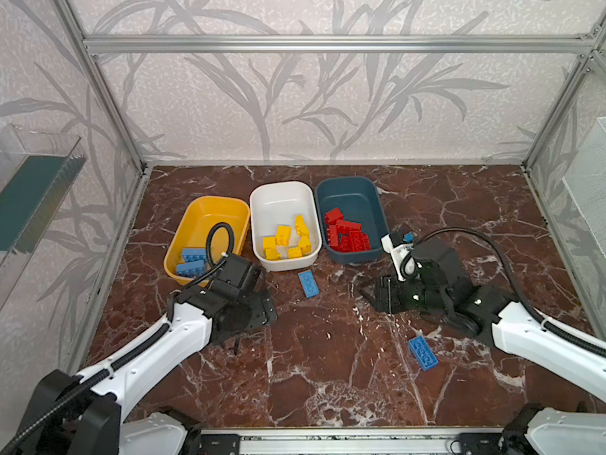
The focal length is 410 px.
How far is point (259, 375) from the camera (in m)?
0.847
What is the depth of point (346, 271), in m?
1.006
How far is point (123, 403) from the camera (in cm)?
44.2
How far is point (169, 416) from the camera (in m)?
0.662
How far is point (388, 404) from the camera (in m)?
0.813
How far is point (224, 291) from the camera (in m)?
0.674
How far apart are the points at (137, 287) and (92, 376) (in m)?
0.569
